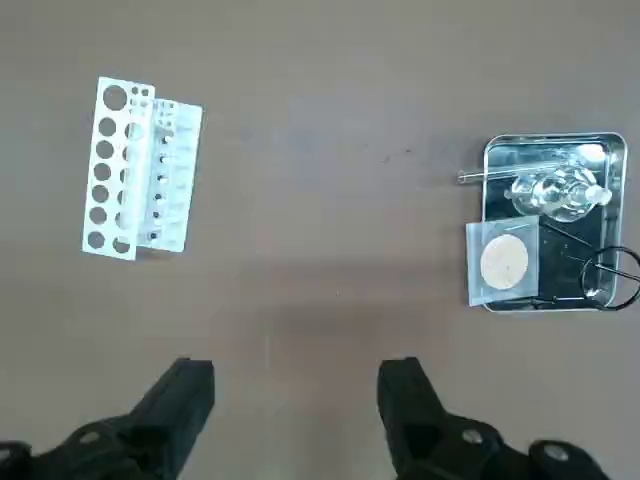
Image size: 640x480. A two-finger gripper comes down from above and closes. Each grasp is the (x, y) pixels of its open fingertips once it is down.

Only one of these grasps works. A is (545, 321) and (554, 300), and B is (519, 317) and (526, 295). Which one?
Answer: B

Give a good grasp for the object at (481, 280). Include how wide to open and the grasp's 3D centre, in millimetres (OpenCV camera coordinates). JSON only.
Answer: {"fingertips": [[514, 317], [523, 295]], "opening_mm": 37, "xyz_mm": [303, 96, 595]}

